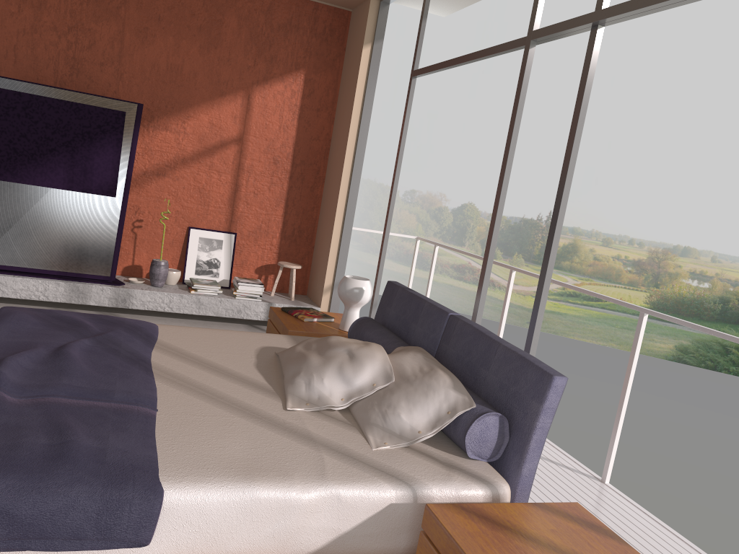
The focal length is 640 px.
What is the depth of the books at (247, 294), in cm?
606.8
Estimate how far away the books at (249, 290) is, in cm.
608.3
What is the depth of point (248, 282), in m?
6.067
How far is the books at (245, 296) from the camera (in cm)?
609.2
